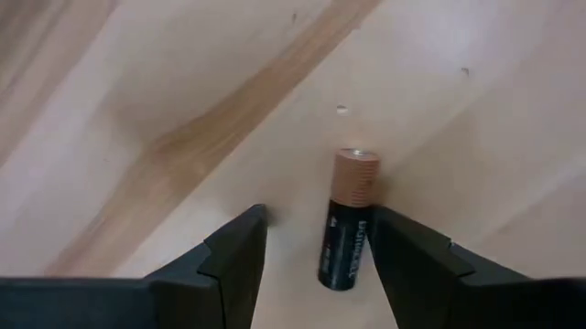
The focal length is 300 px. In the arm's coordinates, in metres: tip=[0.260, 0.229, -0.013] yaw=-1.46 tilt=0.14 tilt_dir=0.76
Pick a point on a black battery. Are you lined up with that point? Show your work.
Black battery: pixel (347, 224)
Going straight down, the gripper lands at: (322, 218)
Offset right in the image ≈ 0.007 m
Offset up in the image ≈ 0.003 m
Image right, in the arm's axes = (cos(yaw), sin(yaw)) = (cos(-1.46), sin(-1.46)) = (0.111, -0.994)
Image up, in the arm's axes = (-sin(yaw), cos(yaw)) = (0.994, 0.111)
Move = offset right * image right + offset up * image up = 0.007 * (0.111, -0.994) + 0.003 * (0.994, 0.111) = (0.004, -0.007) m
Goal = tip + move = (0.260, 0.229) + (0.004, -0.007) = (0.264, 0.222) m
Distance to move = sqrt(0.004^2 + (-0.007)^2) = 0.008 m
Lined up (within 0.02 m)? 0.008 < 0.02, so yes
